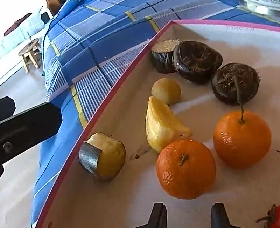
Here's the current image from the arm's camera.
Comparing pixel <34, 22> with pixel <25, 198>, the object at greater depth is pixel <34, 22>.
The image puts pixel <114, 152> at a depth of 16 cm.
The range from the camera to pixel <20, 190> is 96 cm.
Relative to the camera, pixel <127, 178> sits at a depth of 17 cm.
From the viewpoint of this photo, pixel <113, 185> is 17 cm away.
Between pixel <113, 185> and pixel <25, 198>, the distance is 100 cm.
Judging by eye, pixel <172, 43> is 24 cm from the camera.
